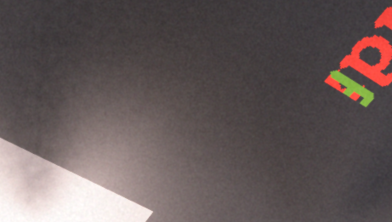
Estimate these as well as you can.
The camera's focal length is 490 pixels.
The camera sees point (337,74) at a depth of 11 centimetres.
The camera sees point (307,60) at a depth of 11 centimetres.
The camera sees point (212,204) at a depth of 12 centimetres.
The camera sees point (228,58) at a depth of 10 centimetres.
